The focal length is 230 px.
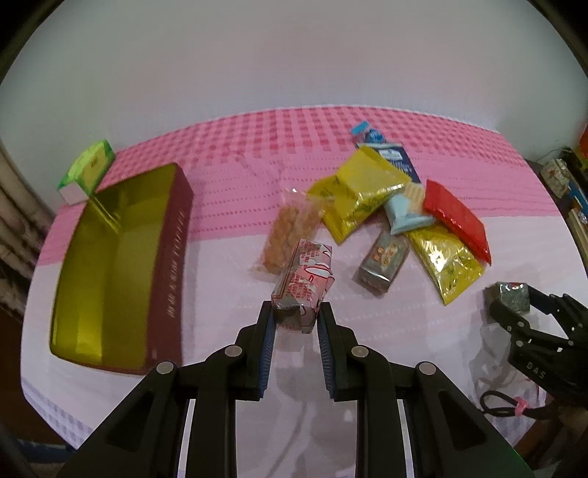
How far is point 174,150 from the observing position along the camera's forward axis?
0.343 meters

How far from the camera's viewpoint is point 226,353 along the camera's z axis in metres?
0.073

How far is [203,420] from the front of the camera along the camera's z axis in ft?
0.140

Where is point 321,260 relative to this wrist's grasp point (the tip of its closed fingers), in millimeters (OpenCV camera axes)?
(15, -28, -4)

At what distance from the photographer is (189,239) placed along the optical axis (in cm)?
23.6

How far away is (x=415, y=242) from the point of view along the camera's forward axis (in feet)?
0.680

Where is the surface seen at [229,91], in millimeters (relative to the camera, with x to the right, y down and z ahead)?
(-125, -302, 347)

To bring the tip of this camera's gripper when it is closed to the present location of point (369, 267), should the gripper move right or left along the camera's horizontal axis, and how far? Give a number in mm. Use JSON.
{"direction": "right", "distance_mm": 63}

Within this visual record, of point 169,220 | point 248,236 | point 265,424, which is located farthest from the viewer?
point 248,236

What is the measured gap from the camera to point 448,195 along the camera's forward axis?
20.5 centimetres

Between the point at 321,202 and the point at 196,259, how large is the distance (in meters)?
0.143

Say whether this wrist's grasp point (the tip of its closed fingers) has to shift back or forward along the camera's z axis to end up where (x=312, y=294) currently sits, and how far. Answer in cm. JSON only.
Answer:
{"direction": "back", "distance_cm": 1.8}

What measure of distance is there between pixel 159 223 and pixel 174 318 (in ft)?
0.450

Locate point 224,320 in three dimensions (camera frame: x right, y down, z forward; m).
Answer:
(-0.062, 0.065, 0.188)

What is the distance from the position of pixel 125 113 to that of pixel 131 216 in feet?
0.941

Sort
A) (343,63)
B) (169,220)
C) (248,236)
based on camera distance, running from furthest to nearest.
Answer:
1. (343,63)
2. (248,236)
3. (169,220)

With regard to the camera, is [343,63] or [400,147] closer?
[400,147]

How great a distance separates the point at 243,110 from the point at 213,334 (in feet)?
1.339

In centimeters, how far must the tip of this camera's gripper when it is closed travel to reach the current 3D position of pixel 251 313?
7.5

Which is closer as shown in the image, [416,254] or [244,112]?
[416,254]

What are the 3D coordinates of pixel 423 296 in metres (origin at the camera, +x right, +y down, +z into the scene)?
(0.124, 0.047, 0.187)

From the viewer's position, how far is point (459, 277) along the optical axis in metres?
0.184

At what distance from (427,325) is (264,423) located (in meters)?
0.166

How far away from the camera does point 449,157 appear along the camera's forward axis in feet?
0.974

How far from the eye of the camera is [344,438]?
129 mm

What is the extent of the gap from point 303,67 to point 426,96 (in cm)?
28.0

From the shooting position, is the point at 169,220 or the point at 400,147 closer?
the point at 169,220
